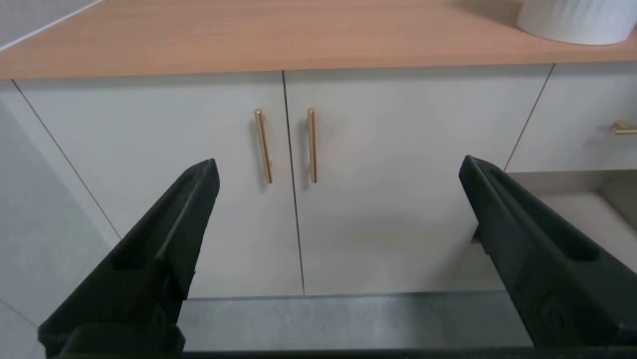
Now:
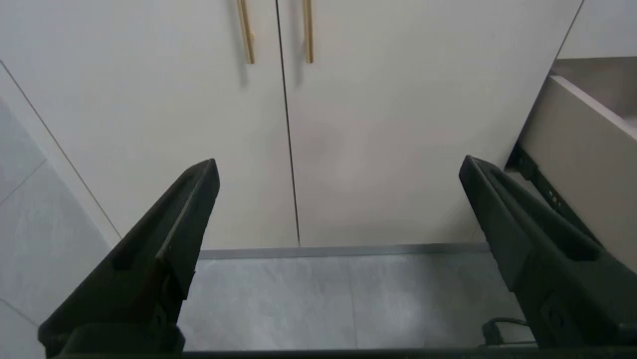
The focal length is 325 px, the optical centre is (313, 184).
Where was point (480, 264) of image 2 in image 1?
[457, 305]
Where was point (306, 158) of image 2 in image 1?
[310, 235]
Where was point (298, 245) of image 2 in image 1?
[302, 292]
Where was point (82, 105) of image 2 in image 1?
[134, 202]
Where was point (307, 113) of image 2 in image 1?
[311, 207]
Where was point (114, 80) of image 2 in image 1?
[162, 187]
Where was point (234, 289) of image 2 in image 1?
[248, 327]
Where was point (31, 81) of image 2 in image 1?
[97, 188]
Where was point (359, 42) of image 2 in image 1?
[352, 165]
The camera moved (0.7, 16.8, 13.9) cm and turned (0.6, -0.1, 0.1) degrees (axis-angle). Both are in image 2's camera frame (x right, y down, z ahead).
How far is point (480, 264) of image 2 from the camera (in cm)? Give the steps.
In image 1: (457, 305)
Lens distortion: small
With the camera's turn undone = (457, 305) rotated by (-0.6, 0.1, -0.1) degrees = (458, 309)
Shift in y = 309 - 264 = 45 px
Pixels from centre = 309 - 184 = 125 px
Depth = (focal length * move down - pixels from centre * move ahead) / shift = (325 * 16.8 - 125 * 13.9) / 45 = (5460 - 1737.5) / 45 = 3722.5 / 45 = 82.7 cm
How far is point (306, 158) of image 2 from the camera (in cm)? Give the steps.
In image 1: (310, 235)
Lens distortion: small
With the camera's turn undone = (310, 235) rotated by (-0.6, 0.1, -0.1) degrees = (311, 238)
Shift in y = 238 - 158 = 80 px
Pixels from centre = 238 - 184 = 54 px
Depth = (focal length * move down - pixels from centre * move ahead) / shift = (325 * 16.8 - 54 * 13.9) / 80 = (5460 - 750.6) / 80 = 4709.4 / 80 = 58.9 cm
